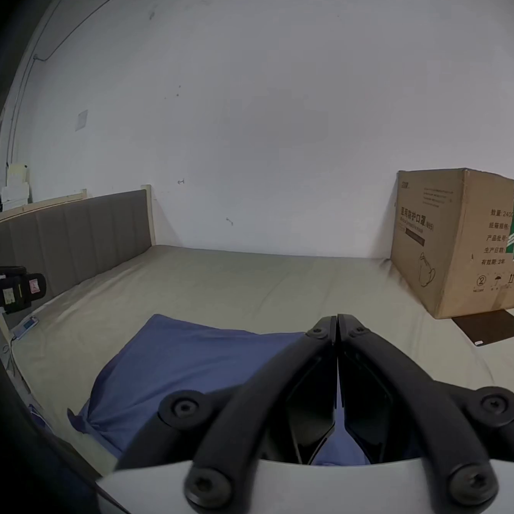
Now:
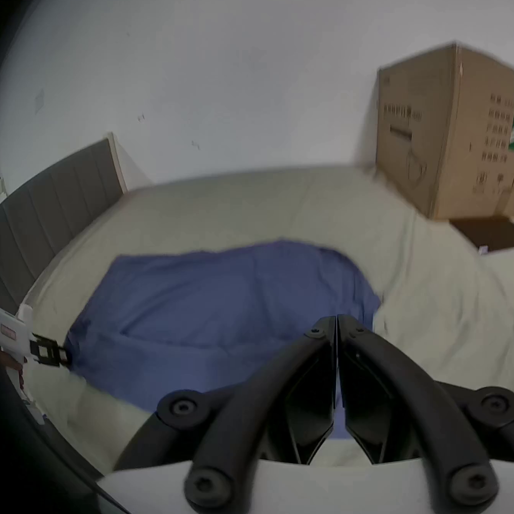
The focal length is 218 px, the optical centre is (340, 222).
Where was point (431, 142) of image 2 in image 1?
[439, 252]
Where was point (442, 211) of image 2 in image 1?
[446, 310]
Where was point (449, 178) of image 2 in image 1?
[453, 282]
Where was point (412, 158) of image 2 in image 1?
[423, 261]
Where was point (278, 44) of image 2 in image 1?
[313, 142]
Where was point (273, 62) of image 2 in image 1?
[307, 159]
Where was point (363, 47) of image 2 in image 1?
[386, 152]
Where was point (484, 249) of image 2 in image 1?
[479, 342]
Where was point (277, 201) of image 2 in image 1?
[305, 291]
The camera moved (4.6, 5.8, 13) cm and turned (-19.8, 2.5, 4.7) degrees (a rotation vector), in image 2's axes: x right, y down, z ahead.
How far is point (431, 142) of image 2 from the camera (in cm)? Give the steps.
In image 1: (439, 252)
Lens distortion: too large to triangulate
Estimated depth: about 55.3 cm
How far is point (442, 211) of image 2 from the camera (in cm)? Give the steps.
In image 1: (446, 310)
Lens distortion: too large to triangulate
Estimated depth: about 58.7 cm
